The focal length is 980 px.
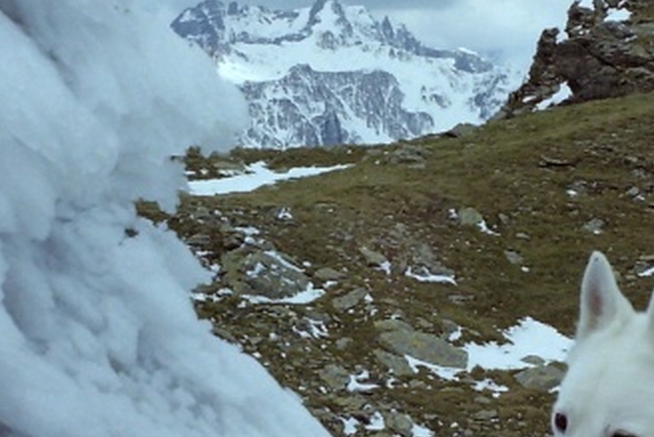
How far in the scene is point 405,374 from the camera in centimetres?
2127

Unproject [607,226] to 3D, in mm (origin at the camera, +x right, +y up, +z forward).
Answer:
(8924, -236, 30434)

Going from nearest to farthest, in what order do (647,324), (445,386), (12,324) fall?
(12,324), (647,324), (445,386)

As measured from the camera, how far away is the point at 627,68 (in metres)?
53.5

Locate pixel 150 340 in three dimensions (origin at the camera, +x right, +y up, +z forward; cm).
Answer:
(-94, -67, 558)

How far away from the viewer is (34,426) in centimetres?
430

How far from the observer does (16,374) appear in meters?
4.21

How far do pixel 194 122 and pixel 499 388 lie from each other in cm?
1716

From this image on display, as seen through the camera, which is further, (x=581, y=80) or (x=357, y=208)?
(x=581, y=80)

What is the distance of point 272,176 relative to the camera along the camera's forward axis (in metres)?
35.8

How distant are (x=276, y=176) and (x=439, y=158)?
6.09 m

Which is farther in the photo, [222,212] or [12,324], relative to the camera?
[222,212]

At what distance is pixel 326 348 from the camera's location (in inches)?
854

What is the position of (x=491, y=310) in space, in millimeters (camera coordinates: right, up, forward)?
(4255, -2376, 25070)

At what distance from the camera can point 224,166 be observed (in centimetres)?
3719

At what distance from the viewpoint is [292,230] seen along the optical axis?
26557 mm

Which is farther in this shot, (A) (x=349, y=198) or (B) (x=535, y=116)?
(B) (x=535, y=116)

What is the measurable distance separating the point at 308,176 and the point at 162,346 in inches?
1175

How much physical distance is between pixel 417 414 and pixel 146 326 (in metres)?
15.0

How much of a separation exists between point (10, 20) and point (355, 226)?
22577 millimetres

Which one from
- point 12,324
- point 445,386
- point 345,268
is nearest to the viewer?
point 12,324

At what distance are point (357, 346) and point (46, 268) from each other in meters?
17.2

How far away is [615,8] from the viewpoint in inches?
2399
